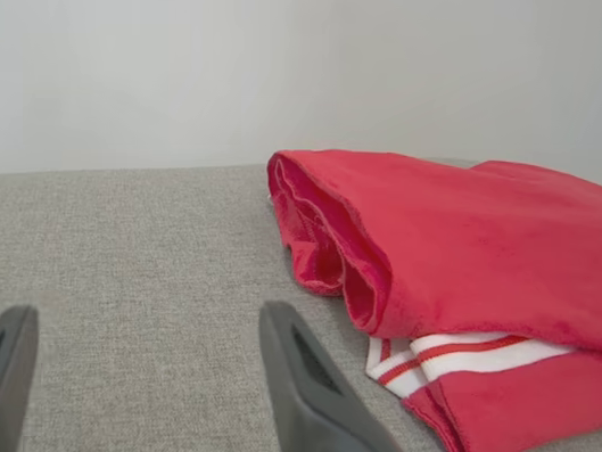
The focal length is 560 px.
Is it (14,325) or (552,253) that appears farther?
(552,253)

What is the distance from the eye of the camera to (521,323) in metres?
0.222

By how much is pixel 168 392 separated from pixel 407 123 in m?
0.443

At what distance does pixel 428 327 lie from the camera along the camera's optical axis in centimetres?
20.9

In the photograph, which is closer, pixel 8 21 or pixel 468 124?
pixel 8 21

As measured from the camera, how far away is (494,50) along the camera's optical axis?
56.6 cm

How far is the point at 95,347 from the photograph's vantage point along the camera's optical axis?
201 mm

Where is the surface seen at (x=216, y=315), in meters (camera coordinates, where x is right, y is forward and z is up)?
(-0.034, 0.229, -0.037)

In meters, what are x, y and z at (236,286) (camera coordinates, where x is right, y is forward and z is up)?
(-0.029, 0.250, -0.027)

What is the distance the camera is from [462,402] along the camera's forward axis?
19.4 centimetres

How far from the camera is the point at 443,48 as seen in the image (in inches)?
21.63

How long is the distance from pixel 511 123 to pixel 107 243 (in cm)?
46.7

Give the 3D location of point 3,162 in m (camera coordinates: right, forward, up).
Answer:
(-0.269, 0.473, 0.061)

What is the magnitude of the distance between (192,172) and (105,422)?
0.737 ft

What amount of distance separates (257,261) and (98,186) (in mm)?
129

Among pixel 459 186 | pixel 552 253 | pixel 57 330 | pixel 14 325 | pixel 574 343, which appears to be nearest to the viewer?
pixel 14 325

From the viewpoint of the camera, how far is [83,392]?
0.595 ft

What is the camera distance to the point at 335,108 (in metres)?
0.549

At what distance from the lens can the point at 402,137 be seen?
0.584m

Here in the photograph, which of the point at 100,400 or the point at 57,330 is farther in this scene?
the point at 57,330

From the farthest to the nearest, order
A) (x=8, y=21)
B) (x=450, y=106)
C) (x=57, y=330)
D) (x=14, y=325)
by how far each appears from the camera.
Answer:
(x=450, y=106) → (x=8, y=21) → (x=57, y=330) → (x=14, y=325)

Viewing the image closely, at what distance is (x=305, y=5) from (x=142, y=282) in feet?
1.100

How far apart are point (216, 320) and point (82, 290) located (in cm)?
6.0
